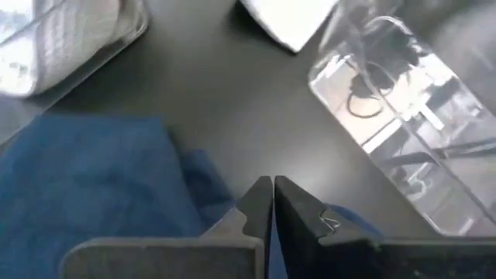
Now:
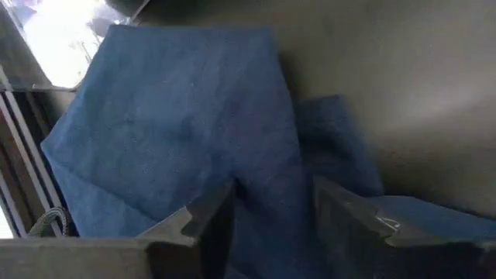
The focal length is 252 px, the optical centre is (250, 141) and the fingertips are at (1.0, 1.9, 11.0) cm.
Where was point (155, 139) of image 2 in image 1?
[87, 181]
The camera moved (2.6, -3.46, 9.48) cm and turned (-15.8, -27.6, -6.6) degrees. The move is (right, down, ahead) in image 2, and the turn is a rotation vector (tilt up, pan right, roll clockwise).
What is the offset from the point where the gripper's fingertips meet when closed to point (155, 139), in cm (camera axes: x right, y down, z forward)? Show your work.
Same point in image 1: (87, 181)
Lens distortion: small
With the camera's turn undone = (87, 181) rotated by (15.8, 27.6, 6.6) degrees = (228, 99)
Shift in x = 228 - 155 = 73 px
Pixels from centre = 228 - 250 = -22 px
Depth = (focal length * move right - pixels from centre * move ahead) / shift = (252 * 2.6 - (-22) * 9.48) / 73 = (655.2 - (-208.56)) / 73 = 863.76 / 73 = 11.8 cm
Right of the camera = (x - centre x) * depth / focal length = (155 - 250) * 11.8 / 252 = -4.4 cm
Down from the camera = (y - centre y) * depth / focal length = (139 - 141) * 11.8 / 252 = -0.1 cm
From the fingertips = (right, down, depth) - fingertips = (-4.4, -0.1, 11.8) - (1.0, 1.9, 11.0) = (-5.4, -2.0, 0.8) cm
If I closed now, would that point be between the fingertips? no
